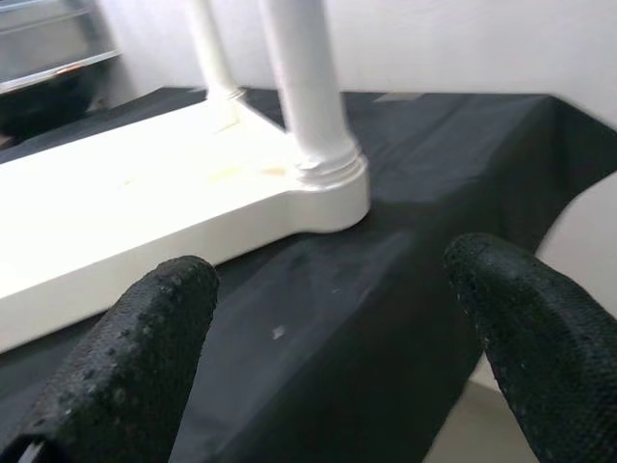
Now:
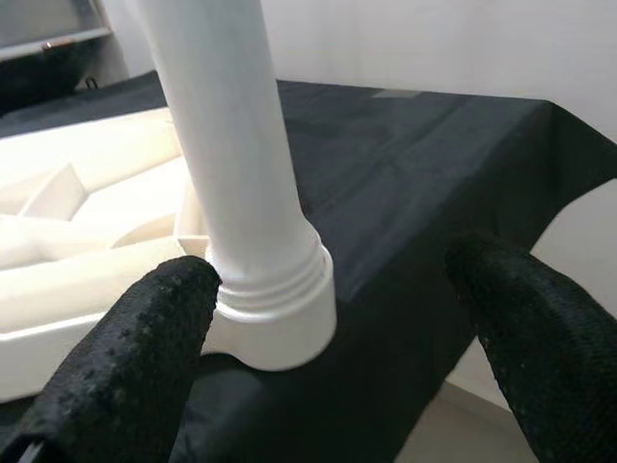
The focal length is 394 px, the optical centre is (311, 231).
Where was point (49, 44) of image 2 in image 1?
[62, 70]
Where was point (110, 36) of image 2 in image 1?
[119, 56]
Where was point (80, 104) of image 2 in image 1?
[93, 126]
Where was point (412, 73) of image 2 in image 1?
[413, 75]
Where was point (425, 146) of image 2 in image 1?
[429, 148]
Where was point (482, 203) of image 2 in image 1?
[488, 201]
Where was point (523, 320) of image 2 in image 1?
on the gripper
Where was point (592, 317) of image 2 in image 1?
on the gripper
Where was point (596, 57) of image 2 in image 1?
[597, 48]
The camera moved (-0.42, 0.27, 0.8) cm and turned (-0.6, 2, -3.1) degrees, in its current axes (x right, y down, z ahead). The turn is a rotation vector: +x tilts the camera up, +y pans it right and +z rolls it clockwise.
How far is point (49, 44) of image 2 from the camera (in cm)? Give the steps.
Same point in image 1: (62, 70)
Lens distortion: small
Corrected for the turn = (62, 70) rotated by (0.6, -2, 3.1) degrees = (51, 47)
Shift in y = 47 − 44 = 3 px, too small to triangulate
Estimated depth ≈ 85.3 cm
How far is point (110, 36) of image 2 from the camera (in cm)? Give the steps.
Same point in image 1: (119, 56)
Lens distortion: small
Corrected for the turn = (119, 56) rotated by (0.6, -2, 3.1) degrees = (111, 37)
Shift in x = 111 − 110 = 1 px, too small to triangulate
Estimated depth ≈ 97.2 cm
